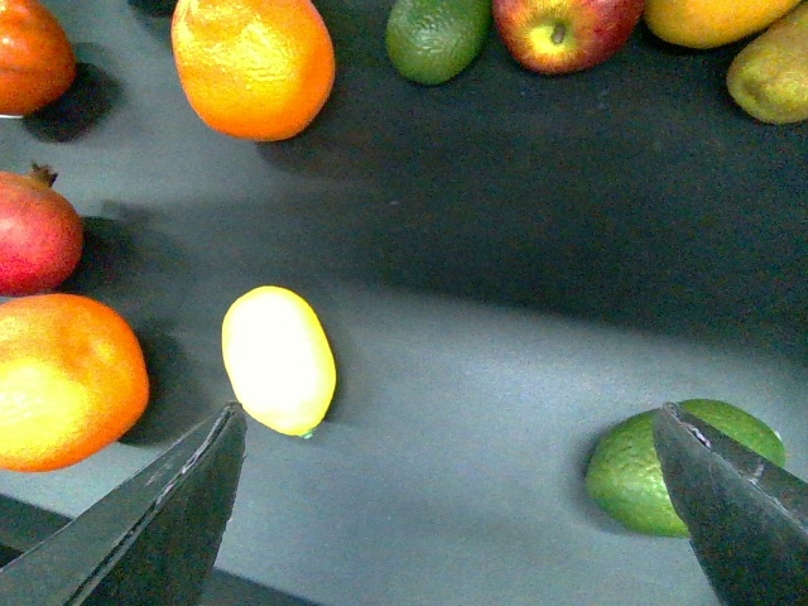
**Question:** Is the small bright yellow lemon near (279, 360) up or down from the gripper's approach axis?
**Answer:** down

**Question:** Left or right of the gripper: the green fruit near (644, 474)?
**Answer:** right

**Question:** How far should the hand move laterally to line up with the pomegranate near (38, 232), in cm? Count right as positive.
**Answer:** -22.8

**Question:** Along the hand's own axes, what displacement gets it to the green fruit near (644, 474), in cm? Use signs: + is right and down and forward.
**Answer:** 8.8, 8.7, 6.4

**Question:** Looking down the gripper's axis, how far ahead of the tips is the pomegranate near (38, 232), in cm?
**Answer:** 20.5

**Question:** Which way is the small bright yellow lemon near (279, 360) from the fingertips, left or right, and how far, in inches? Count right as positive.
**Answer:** -2.7

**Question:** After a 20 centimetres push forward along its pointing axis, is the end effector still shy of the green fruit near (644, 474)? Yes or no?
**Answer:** No

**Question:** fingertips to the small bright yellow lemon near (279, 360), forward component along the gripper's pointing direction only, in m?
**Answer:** 0.124

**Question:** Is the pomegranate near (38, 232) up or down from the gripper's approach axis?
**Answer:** down

